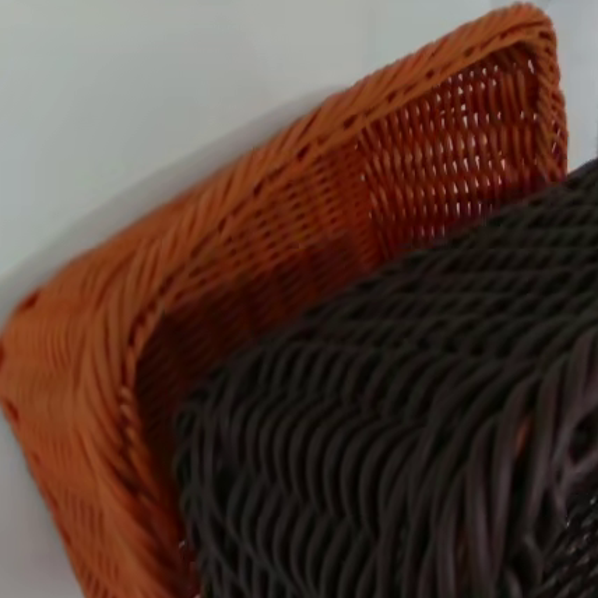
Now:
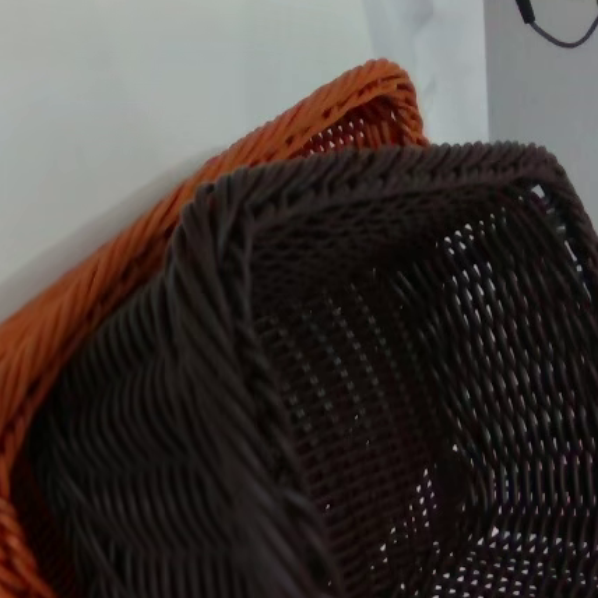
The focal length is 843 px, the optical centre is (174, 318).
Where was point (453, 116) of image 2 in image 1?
[572, 87]
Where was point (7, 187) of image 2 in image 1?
[133, 98]
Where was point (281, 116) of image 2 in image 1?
[423, 49]
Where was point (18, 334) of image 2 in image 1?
[146, 236]
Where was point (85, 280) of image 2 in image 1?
[219, 188]
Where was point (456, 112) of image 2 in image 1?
[575, 83]
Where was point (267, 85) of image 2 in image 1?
[394, 28]
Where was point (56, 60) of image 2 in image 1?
out of view
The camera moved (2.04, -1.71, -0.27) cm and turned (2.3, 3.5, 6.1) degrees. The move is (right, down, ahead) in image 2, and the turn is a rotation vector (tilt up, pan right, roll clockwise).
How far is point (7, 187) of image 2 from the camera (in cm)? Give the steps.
Match in image 1: (133, 98)
Lens distortion: small
Corrected for the turn = (133, 98) rotated by (-2.3, -3.5, -6.1) degrees = (61, 141)
Disparity in x = 61 - 7 = 54 px
Pixels from centre = 61 - 174 = -113 px
Depth = (focal length * move right - pixels from centre * move ahead) / disparity = (843 * 2.04 - (-113) * (-0.27)) / 54 = (1719.72 - 30.51) / 54 = 1689.21 / 54 = 31.3 cm
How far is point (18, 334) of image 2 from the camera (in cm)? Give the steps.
Match in image 1: (146, 236)
Lens distortion: small
Corrected for the turn = (146, 236) rotated by (-2.3, -3.5, -6.1) degrees = (88, 276)
Disparity in x = 88 - 18 = 70 px
Pixels from centre = 88 - 174 = -86 px
Depth = (focal length * move right - pixels from centre * move ahead) / disparity = (843 * 2.04 - (-86) * (-0.27)) / 70 = (1719.72 - 23.22) / 70 = 1696.5 / 70 = 24.2 cm
